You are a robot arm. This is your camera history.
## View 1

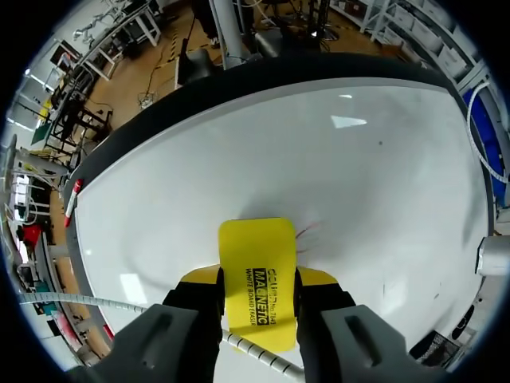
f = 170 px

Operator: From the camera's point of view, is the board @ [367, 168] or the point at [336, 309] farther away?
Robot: The board @ [367, 168], by depth.
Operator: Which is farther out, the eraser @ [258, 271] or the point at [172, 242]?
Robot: the point at [172, 242]
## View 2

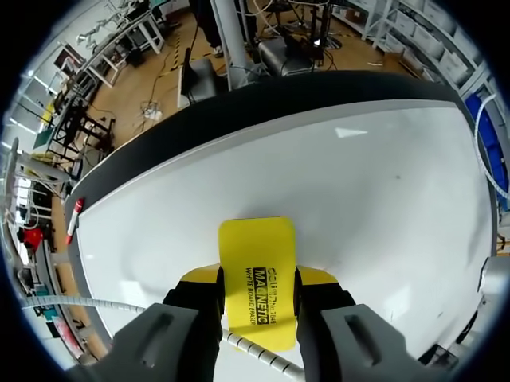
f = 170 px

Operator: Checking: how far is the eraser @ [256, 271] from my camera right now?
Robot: Its depth is about 90 millimetres.
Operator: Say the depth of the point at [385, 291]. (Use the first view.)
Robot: It's roughly 119 millimetres from the lens.
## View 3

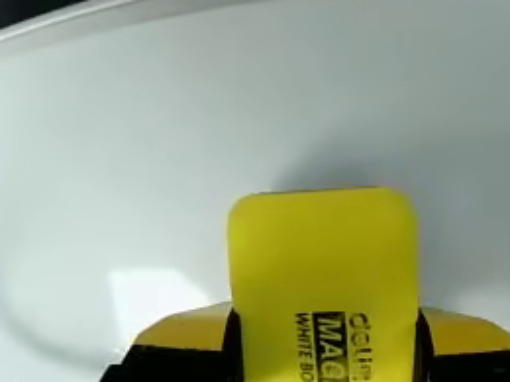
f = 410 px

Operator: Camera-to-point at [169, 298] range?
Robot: Around 154 millimetres.
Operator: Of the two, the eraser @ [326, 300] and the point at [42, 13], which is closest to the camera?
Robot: The eraser @ [326, 300] is closer to the camera.
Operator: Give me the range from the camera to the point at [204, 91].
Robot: The depth is 148 millimetres.
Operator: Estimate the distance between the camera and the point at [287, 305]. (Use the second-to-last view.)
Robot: Somewhere near 85 millimetres.
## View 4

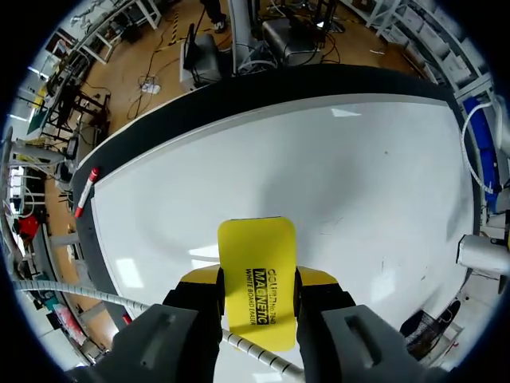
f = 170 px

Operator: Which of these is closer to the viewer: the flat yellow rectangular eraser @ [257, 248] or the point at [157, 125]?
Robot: The nearer one is the flat yellow rectangular eraser @ [257, 248].
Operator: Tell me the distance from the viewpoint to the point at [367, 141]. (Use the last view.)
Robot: Close to 179 millimetres.
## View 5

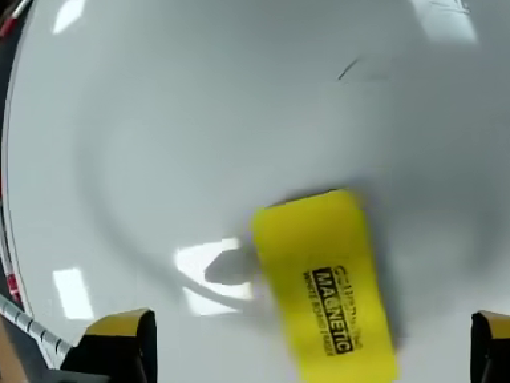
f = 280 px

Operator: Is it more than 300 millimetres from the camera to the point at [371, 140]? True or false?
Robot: False
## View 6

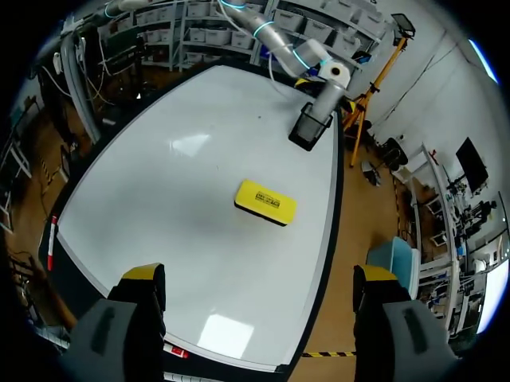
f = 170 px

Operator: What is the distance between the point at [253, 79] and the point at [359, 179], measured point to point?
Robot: My estimate is 1594 millimetres.
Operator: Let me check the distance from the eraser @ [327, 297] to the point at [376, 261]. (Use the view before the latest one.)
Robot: Approximately 39 millimetres.
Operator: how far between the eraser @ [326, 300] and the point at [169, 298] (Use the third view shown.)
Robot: Just about 79 millimetres.
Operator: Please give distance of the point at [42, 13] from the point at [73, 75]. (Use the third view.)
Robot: About 42 millimetres apart.
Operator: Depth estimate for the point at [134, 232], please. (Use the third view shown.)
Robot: Its depth is about 156 millimetres.
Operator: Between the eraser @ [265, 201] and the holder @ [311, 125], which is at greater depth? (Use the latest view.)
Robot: The farther one is the holder.
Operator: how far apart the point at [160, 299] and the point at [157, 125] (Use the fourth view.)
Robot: Around 261 millimetres, point to point.
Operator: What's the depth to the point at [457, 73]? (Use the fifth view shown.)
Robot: That's 125 millimetres.
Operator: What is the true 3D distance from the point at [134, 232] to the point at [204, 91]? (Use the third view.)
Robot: About 60 millimetres, straight-line.
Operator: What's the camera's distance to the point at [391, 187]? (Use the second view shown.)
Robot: Depth: 128 millimetres.
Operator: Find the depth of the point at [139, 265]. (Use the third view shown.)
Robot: Looks like 156 millimetres.
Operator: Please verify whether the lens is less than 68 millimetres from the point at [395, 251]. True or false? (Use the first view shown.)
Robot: False
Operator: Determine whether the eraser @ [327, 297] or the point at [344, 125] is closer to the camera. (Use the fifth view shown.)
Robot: The eraser @ [327, 297] is in front.
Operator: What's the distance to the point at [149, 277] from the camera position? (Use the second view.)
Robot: The depth is 140 millimetres.
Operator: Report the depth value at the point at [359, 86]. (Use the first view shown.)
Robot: 148 millimetres or so.
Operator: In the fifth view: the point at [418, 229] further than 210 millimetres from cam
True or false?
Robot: False
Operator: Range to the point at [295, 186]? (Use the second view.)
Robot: Maybe 140 millimetres.
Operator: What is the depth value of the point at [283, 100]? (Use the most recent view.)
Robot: 539 millimetres, roughly.
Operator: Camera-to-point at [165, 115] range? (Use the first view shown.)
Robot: It's about 169 millimetres away.
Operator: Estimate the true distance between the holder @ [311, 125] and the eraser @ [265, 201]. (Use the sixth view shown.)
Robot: They're about 226 millimetres apart.
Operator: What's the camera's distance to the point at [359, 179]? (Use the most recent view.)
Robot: Estimated at 1637 millimetres.
